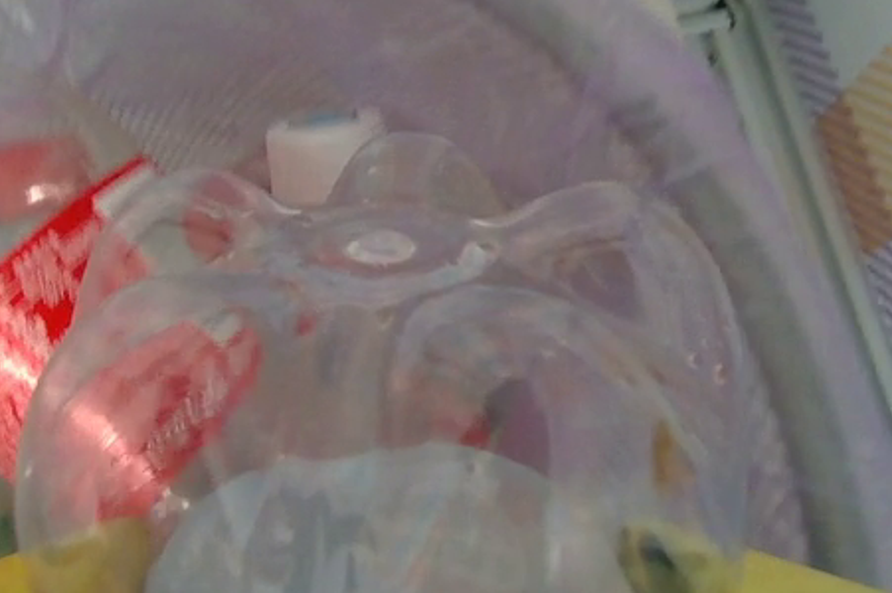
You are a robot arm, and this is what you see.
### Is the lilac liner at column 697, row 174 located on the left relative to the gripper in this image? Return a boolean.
false

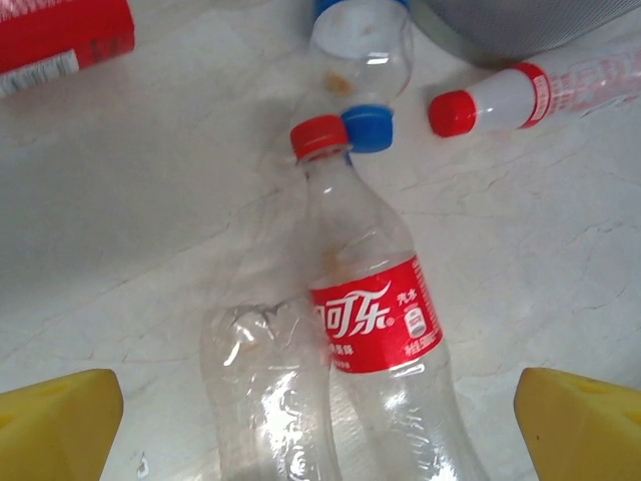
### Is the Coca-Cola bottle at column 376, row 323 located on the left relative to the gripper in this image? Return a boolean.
false

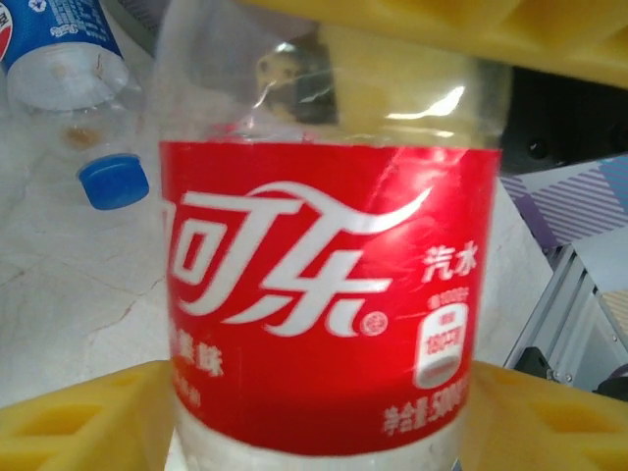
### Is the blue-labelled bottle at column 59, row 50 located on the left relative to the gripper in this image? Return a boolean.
true

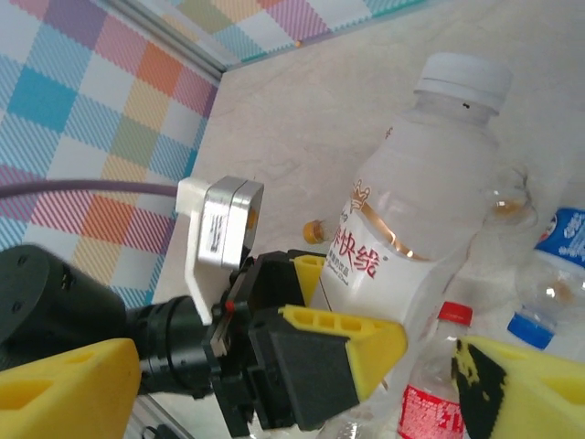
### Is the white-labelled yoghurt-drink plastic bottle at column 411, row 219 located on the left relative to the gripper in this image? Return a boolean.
false

